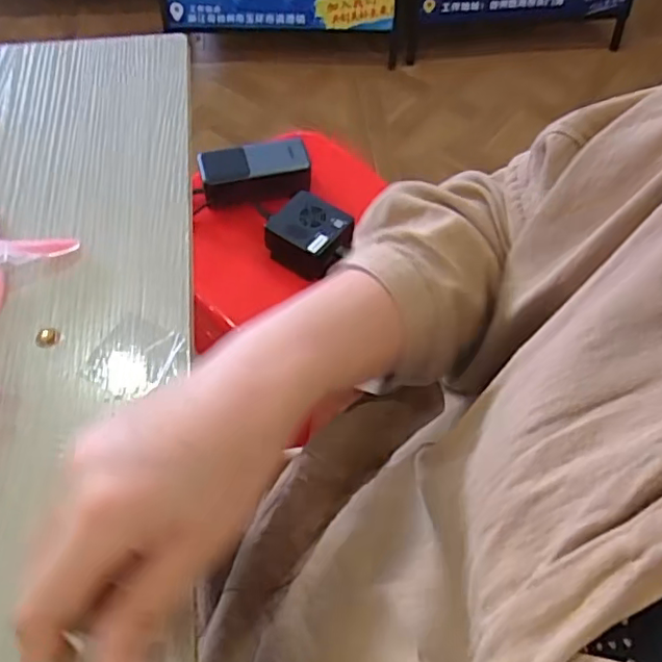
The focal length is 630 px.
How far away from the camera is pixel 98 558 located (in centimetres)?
20.7

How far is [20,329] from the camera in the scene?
33.8 cm

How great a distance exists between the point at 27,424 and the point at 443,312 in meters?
0.211

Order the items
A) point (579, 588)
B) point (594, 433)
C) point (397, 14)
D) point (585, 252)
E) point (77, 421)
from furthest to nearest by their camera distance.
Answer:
point (397, 14) > point (77, 421) > point (585, 252) > point (594, 433) > point (579, 588)

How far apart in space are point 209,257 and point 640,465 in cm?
56.5

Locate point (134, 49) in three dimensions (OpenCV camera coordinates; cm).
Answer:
(-14.3, -20.5, 46.0)

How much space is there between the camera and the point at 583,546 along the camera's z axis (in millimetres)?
186

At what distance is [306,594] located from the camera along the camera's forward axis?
356mm

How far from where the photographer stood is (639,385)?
8.11 inches

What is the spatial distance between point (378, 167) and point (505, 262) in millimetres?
1371

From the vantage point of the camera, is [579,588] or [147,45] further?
[147,45]

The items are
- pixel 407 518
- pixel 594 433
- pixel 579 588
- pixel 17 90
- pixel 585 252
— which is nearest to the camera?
pixel 579 588

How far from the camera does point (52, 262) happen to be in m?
0.358

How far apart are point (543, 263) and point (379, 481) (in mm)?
164

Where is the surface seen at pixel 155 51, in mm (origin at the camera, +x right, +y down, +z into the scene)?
(-128, -203, 459)

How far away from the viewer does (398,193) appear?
0.354 m

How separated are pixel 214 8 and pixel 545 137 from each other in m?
1.442

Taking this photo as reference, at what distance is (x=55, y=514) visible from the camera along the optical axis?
213 millimetres

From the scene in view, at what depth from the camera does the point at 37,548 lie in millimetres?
213

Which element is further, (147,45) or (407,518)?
(147,45)

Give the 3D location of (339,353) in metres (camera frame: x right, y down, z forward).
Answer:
(0.004, 0.010, 0.273)

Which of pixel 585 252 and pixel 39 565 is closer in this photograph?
pixel 39 565

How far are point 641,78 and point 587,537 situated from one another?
2.101 meters
